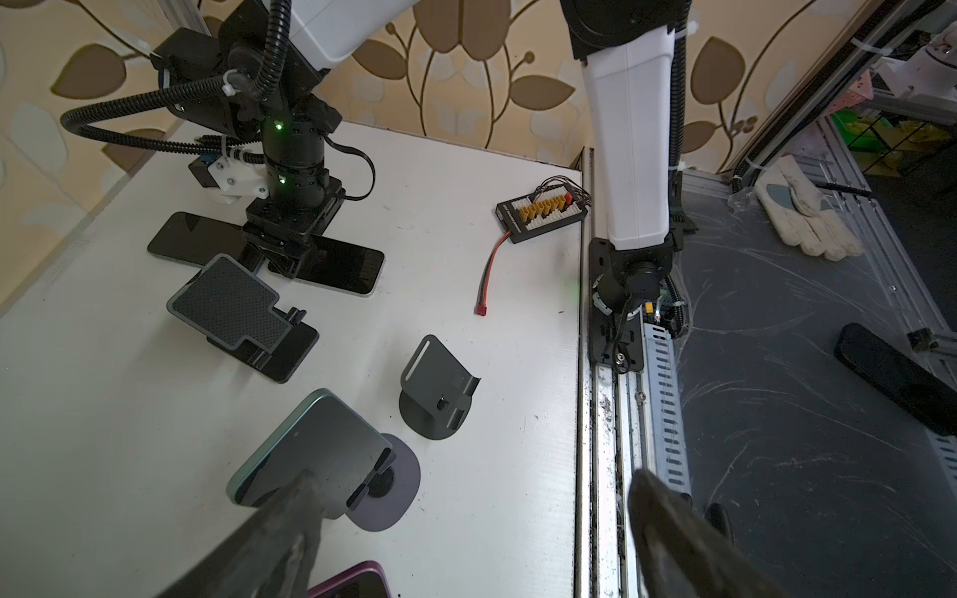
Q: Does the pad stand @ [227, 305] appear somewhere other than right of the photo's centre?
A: Yes.
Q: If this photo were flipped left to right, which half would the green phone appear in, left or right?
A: Right.
